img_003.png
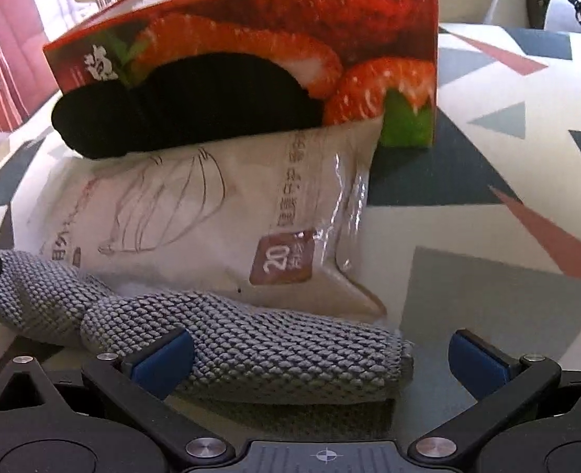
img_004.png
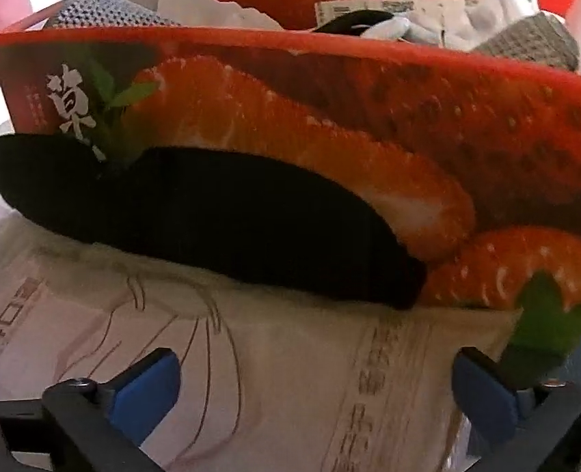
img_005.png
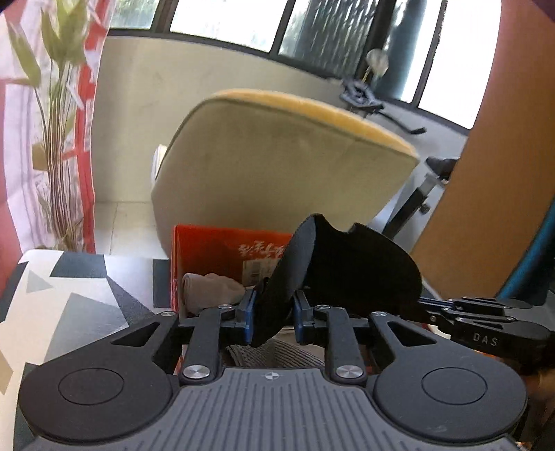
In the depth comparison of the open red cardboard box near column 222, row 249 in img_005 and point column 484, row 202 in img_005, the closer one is the open red cardboard box near column 222, row 249 in img_005.
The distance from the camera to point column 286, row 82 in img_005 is 142.5 cm.
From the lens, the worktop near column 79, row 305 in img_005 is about 29.6 cm away.
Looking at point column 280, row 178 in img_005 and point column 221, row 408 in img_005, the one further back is point column 280, row 178 in img_005.
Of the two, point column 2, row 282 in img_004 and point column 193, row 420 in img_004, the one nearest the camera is point column 193, row 420 in img_004.
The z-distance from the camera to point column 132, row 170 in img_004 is 20.2 cm.
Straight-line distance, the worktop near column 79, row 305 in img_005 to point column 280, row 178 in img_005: 35.2 cm.
